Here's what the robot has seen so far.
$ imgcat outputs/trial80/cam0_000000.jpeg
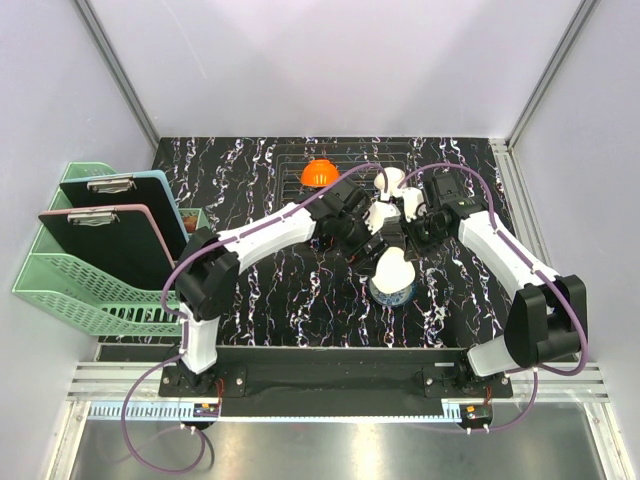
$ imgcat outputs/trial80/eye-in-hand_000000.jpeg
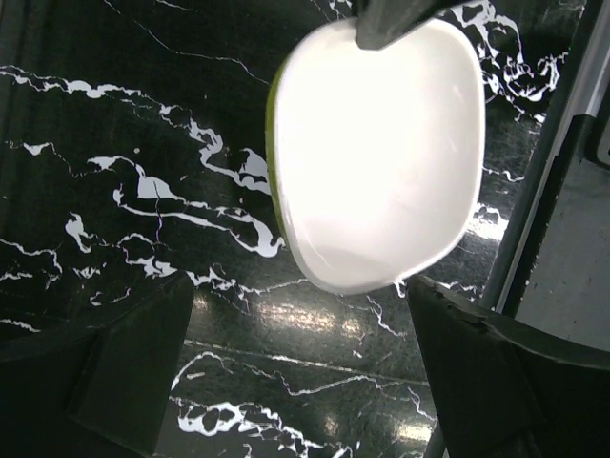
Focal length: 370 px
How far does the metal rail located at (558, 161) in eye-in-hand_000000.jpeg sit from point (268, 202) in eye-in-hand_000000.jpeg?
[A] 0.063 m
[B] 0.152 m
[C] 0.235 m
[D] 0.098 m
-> [C] 0.235 m
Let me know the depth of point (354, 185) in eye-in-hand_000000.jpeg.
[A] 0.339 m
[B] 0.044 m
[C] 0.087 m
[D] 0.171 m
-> [D] 0.171 m
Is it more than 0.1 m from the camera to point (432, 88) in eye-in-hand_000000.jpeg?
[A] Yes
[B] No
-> [A] Yes
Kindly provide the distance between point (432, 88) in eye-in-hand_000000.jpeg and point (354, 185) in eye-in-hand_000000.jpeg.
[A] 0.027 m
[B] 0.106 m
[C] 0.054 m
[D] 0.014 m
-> [C] 0.054 m
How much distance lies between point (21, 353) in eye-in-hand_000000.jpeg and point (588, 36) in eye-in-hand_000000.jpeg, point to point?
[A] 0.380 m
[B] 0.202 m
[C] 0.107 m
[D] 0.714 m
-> [A] 0.380 m
